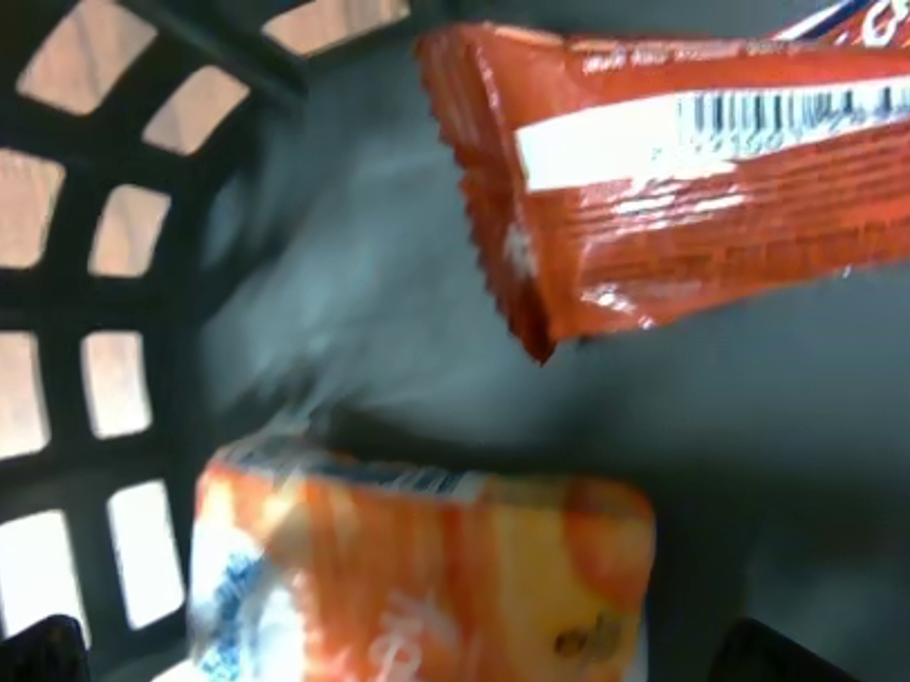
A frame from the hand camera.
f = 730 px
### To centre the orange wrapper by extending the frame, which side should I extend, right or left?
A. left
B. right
B

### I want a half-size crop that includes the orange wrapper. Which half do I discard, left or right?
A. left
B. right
A

